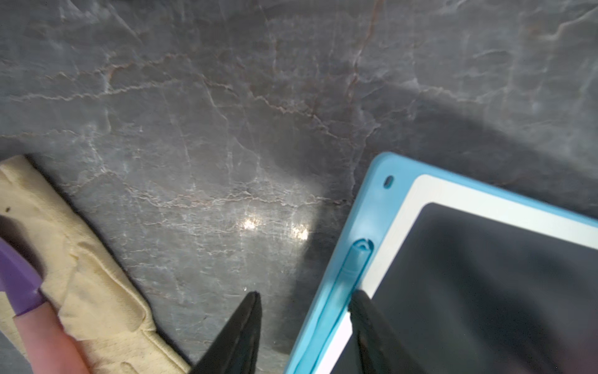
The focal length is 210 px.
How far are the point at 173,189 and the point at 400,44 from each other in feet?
0.46

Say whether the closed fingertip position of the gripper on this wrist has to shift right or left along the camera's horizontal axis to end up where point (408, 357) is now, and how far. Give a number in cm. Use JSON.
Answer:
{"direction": "right", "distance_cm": 3.1}

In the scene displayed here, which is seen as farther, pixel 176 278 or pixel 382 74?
pixel 176 278

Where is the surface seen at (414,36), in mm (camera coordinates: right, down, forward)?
(51, -62, 93)

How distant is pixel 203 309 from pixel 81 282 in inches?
3.16

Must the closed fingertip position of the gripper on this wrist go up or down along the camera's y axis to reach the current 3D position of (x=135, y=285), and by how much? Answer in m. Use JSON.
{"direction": "down", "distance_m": 0.019}

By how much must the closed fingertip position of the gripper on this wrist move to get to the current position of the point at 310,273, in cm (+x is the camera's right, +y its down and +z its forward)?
(0.7, 0.6, 4.5)

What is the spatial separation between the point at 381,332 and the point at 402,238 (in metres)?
0.04

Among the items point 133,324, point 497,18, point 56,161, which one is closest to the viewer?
point 497,18

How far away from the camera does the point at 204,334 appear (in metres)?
0.17

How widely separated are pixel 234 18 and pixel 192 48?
24 mm

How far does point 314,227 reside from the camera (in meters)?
0.13

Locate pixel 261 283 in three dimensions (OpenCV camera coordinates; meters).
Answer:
(-0.027, 0.065, 0.146)

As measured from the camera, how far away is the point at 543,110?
3.95 inches

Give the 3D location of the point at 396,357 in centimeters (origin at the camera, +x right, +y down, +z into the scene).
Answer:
(2.7, 4.6, 5.9)

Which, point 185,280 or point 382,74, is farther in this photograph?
point 185,280

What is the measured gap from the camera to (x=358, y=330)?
0.271ft

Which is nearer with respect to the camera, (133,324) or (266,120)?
(266,120)

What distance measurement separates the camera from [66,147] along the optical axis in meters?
0.12

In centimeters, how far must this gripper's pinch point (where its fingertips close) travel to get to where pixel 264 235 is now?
4.8

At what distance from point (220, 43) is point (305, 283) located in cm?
14.0

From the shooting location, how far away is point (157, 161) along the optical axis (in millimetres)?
120

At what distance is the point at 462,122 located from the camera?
10.4 centimetres

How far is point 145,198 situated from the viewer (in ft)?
0.42

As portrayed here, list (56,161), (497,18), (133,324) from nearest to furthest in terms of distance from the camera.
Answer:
(497,18) < (56,161) < (133,324)

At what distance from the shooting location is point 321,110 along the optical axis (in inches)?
4.15

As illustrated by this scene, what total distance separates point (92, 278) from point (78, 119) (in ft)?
0.31
